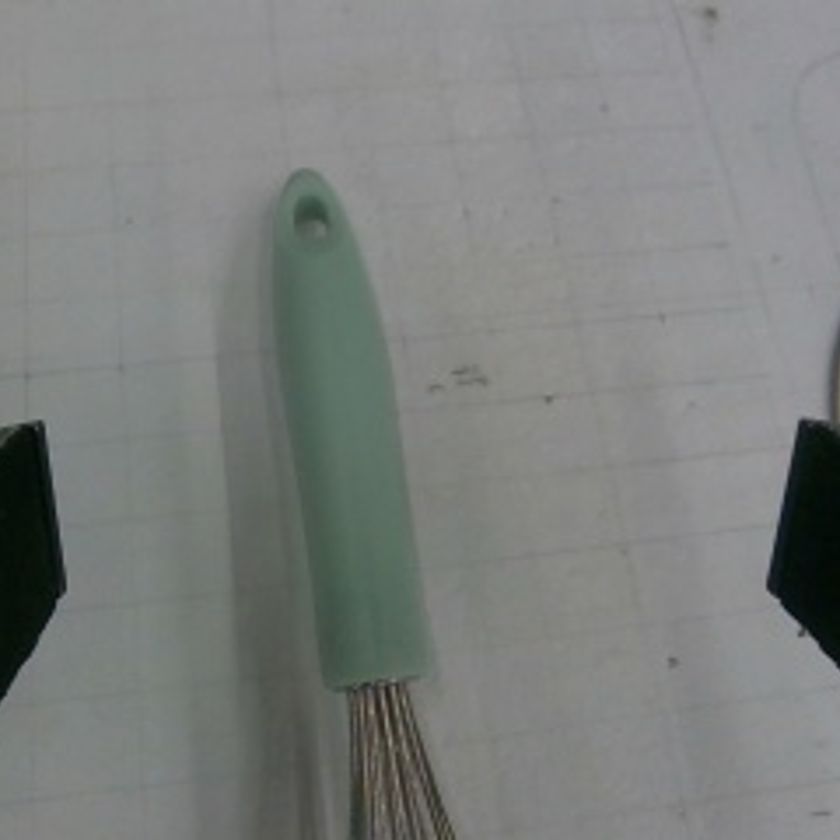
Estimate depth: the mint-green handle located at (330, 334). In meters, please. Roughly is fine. That's 0.17 meters.
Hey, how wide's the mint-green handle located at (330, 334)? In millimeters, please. Close to 24 millimeters.
